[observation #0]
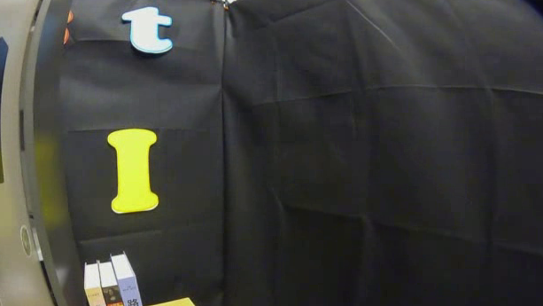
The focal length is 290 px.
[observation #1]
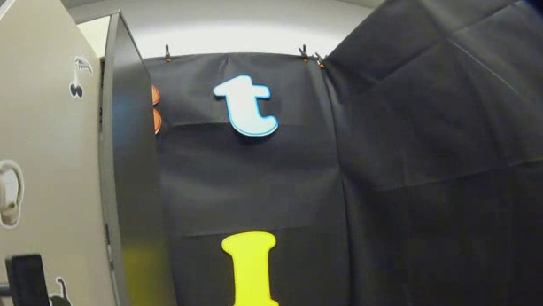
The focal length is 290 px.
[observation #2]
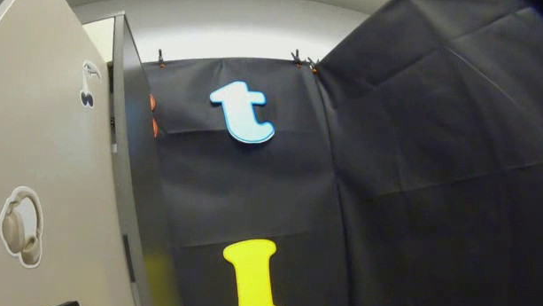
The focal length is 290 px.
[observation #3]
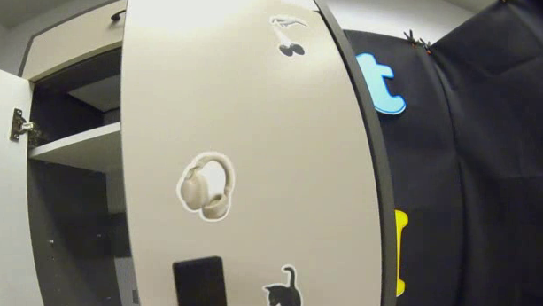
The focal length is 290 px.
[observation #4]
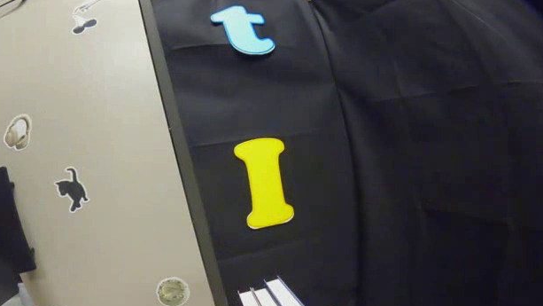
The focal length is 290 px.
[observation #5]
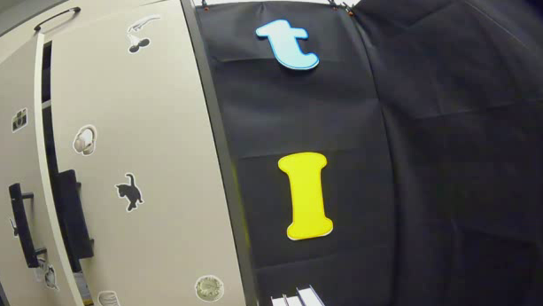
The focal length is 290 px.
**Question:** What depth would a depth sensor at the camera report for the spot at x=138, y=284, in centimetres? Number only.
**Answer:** 34.0

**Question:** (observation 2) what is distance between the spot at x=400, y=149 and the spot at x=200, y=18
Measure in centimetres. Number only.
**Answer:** 102.8

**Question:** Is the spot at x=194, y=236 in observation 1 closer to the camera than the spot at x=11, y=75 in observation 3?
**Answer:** No

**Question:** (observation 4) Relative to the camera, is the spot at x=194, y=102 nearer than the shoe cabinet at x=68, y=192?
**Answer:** No

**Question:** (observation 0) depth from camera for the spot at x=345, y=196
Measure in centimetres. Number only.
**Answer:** 72.4

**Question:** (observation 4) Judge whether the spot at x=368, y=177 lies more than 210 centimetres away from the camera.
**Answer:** No

